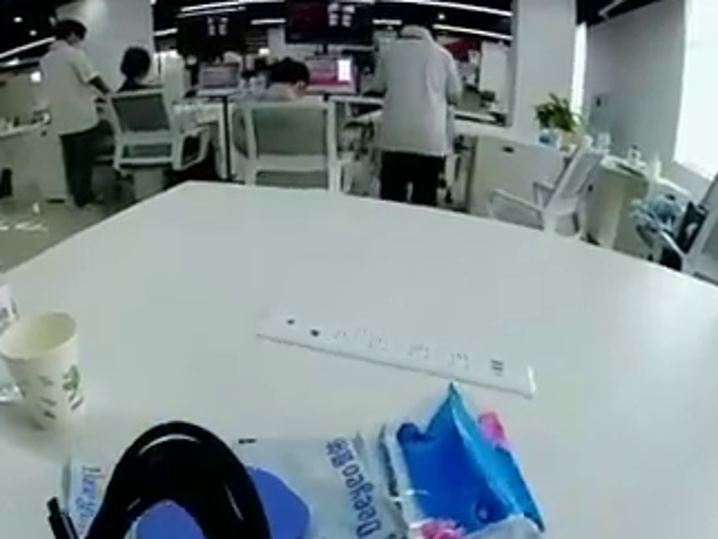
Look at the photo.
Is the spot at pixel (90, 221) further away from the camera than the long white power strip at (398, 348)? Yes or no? Yes.
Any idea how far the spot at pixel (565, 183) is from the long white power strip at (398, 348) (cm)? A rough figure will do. 177 cm.
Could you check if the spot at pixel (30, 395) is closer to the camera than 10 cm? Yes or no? No.
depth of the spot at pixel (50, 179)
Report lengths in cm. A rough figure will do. 375 cm.
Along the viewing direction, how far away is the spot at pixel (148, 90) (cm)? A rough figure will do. 247 cm.
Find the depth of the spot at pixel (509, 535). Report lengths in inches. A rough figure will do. 10 in.
